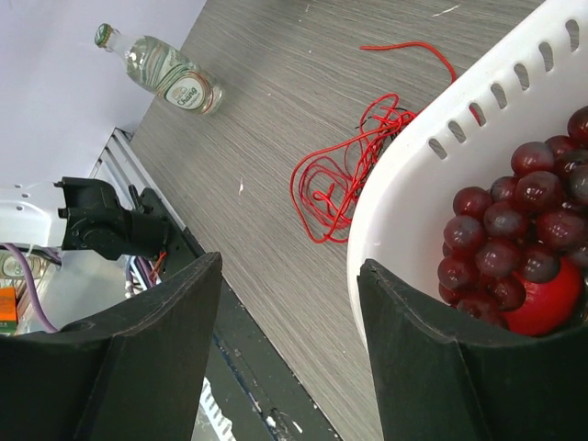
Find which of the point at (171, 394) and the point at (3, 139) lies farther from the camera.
point at (3, 139)

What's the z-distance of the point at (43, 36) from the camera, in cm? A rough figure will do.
56

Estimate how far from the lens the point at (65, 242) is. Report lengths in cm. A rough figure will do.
41

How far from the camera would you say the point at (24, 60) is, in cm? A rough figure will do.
57

